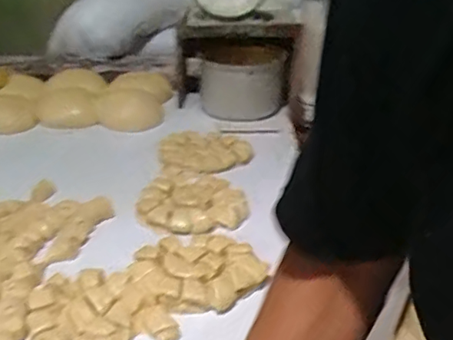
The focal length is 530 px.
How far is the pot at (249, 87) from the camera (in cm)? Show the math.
Edges: (199, 82), (285, 82)
Actual span ≈ 21.6 cm
Apparent span = 285 - 199 = 86 px
Distance from the camera = focal length × actual span / apparent span = 530 × 21.6 / 86 = 133.1 cm
